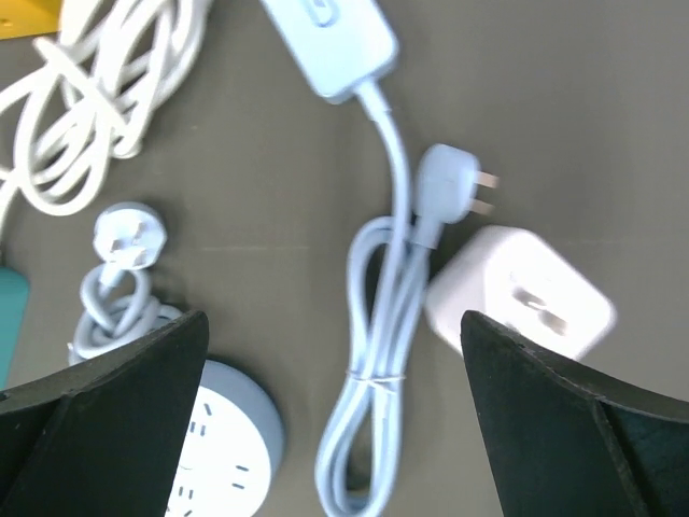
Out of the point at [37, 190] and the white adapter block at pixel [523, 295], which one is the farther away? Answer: point at [37, 190]
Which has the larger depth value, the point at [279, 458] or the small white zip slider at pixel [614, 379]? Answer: Small white zip slider not found
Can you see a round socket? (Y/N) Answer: Y
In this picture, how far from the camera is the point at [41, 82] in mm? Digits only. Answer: 216
